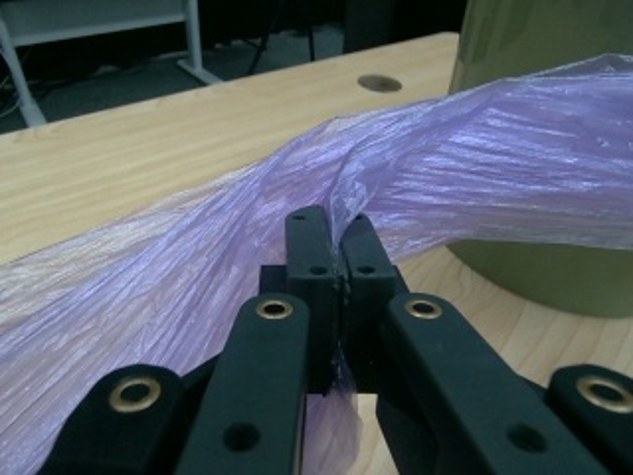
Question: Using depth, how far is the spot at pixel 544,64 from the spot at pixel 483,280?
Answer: 12.4 centimetres

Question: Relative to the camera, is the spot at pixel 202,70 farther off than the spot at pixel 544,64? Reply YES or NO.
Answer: YES.

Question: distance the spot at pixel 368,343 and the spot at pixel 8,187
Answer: Just about 30.5 centimetres.

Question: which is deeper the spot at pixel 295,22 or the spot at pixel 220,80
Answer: The spot at pixel 295,22 is deeper.

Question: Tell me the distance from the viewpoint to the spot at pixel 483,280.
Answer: I'd say 26.4 centimetres.

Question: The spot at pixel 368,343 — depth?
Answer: I'd estimate 8.5 centimetres.

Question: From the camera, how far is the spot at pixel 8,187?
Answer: It's roughly 28.4 centimetres from the lens.

